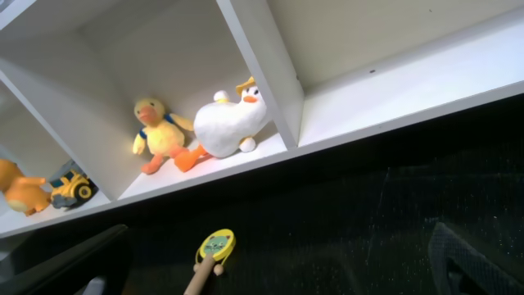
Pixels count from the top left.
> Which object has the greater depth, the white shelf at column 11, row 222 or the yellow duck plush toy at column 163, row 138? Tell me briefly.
Looks like the white shelf.
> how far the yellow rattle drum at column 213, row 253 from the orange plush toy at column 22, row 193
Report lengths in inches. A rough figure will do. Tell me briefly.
It's about 19 inches.
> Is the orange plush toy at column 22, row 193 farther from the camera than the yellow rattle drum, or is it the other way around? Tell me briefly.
Farther: the orange plush toy
